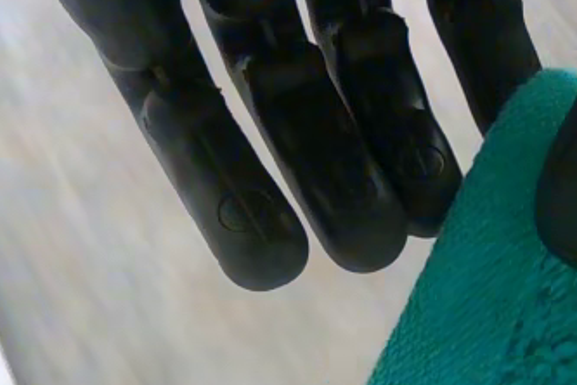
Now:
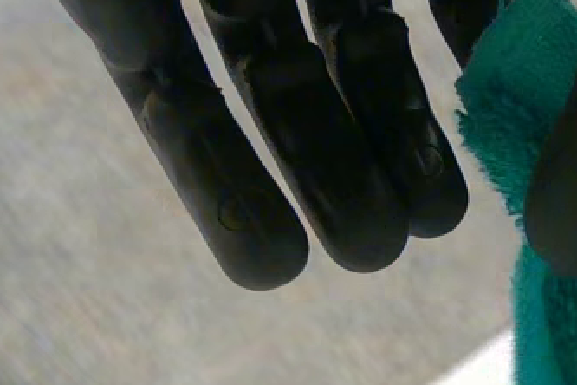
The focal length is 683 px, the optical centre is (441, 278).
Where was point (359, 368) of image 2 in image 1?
out of view
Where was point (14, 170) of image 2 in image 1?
out of view
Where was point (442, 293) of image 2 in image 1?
out of view
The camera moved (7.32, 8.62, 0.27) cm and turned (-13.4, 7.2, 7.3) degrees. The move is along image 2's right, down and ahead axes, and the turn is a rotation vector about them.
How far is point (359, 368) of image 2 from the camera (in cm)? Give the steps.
Match in image 1: out of view, so can't triangulate
Depth ≈ 61.4 cm
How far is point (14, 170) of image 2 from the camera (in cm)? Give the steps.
Match in image 1: out of view, so can't triangulate
Depth ≈ 56.1 cm
